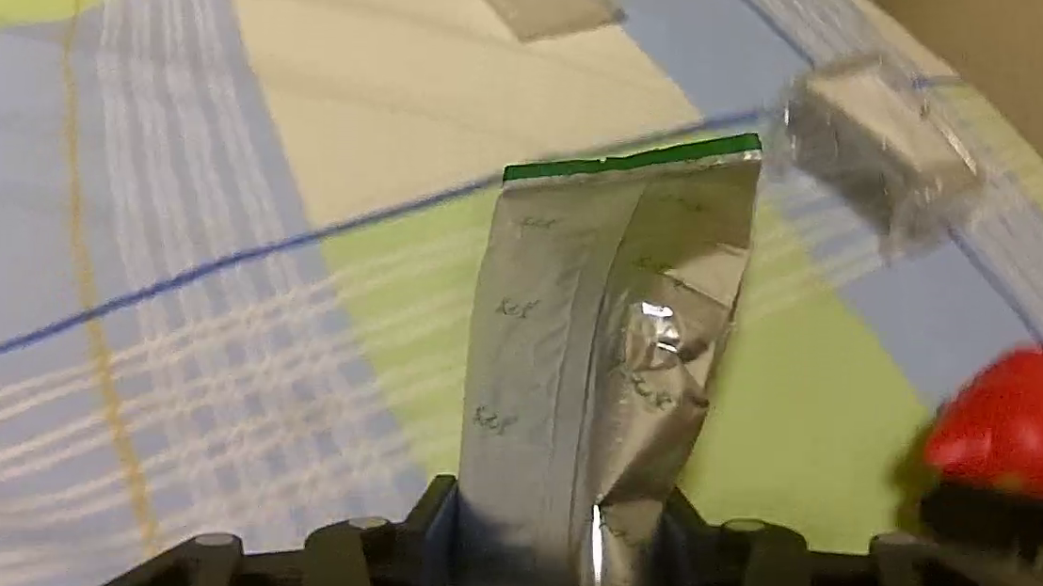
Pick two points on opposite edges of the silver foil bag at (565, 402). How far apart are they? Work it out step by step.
Physical span ≈ 4.6 cm
Edges: (465, 387), (701, 424)
Span in the image = √((701 - 465)² + (424 - 387)²) = 239 px
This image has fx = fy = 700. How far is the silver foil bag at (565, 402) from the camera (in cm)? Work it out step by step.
Depth = focal length × physical span / span in the image = 700 × 4.6 / 239 = 13.5 cm
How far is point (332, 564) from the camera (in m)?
0.09
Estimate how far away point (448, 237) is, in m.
0.21
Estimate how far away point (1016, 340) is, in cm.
22.9
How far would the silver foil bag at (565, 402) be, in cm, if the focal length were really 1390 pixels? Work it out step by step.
Depth = focal length × physical span / span in the image = 1390 × 4.6 / 239 = 26.8 cm
